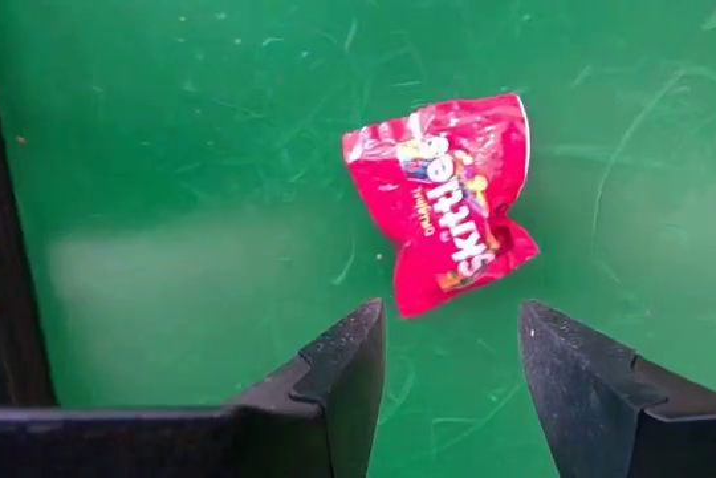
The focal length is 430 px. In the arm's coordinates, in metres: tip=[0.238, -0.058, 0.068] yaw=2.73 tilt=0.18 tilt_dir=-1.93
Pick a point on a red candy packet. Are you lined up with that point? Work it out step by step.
Red candy packet: at (439, 159)
Where the gripper would land: (444, 274)
Offset right in the picture ~ -0.001 m
Offset up in the picture ~ 0.041 m
Picture right, in the arm's axes = (cos(yaw), sin(yaw)) = (cos(2.73), sin(2.73)) = (-0.916, 0.400)
Picture up, in the arm's axes = (-sin(yaw), cos(yaw)) = (-0.400, -0.916)
Move = offset right * picture right + offset up * picture up = -0.001 * (-0.916, 0.400) + 0.041 * (-0.400, -0.916) = (-0.015, -0.038) m
New position = tip + move = (0.238, -0.058) + (-0.015, -0.038) = (0.223, -0.096) m
Distance to move = sqrt((-0.015)**2 + (-0.038)**2) = 0.041 m
Lined up (within 0.02 m)? 0.041 >= 0.02, so no
